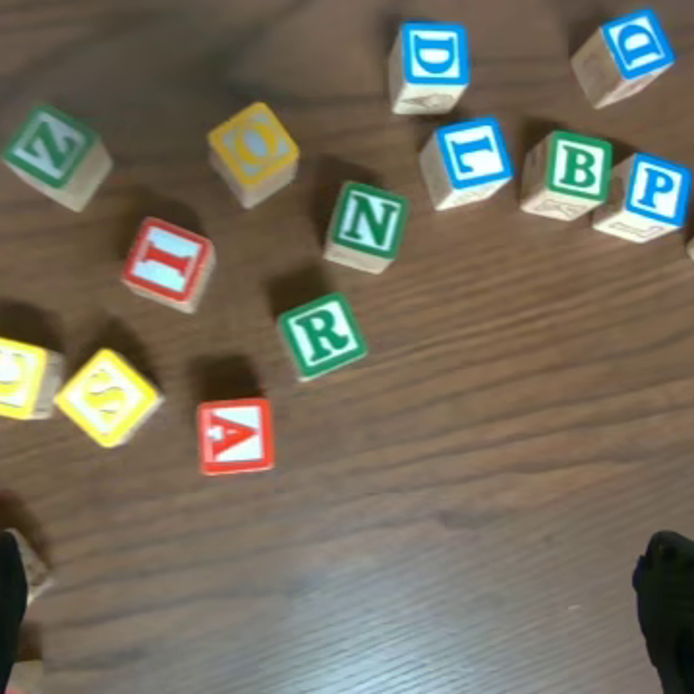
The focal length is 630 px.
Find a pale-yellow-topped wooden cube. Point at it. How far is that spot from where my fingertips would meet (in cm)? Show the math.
Where the fingertips would meet: pixel (319, 568), depth ≈ 9.5 cm
Pale-yellow-topped wooden cube: pixel (254, 151), depth ≈ 27.1 cm
Ahead = object depth - fingertip depth = 27.1 - 9.5 = 17.6 cm
Right of the fingertips ≈ -3.0 cm
Down from the fingertips ≈ -11.8 cm
Straight-line distance = √(ahead² + right² + down²) = √(17.6² + (-3.0)² + (-11.8)²) = 21.4 cm
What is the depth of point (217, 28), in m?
0.305
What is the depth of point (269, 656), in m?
0.281
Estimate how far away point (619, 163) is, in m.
0.325
